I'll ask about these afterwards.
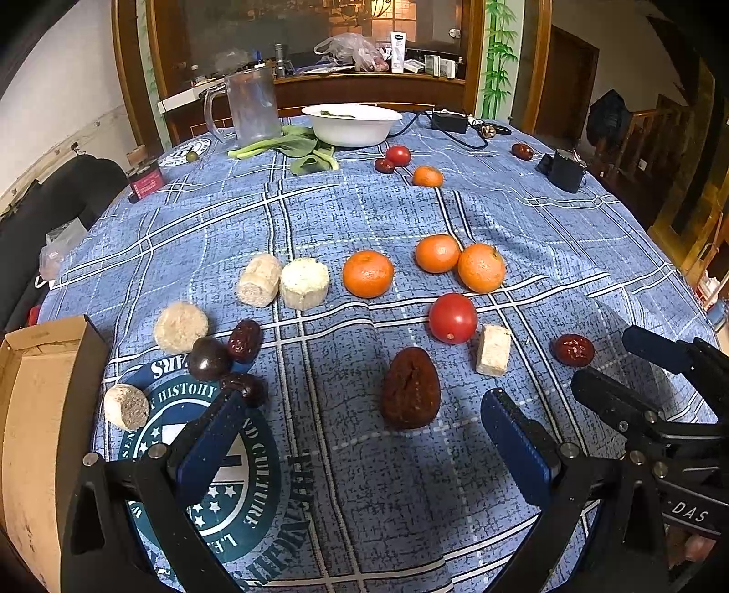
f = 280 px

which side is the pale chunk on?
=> right
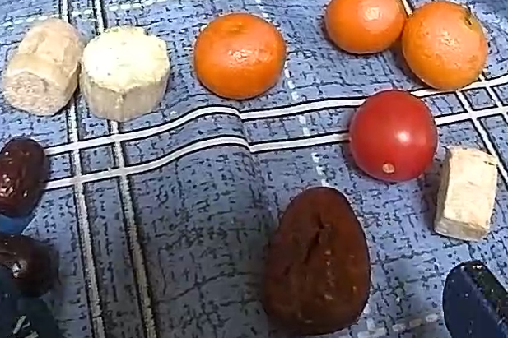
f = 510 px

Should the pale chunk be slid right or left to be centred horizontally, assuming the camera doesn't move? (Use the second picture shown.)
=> left
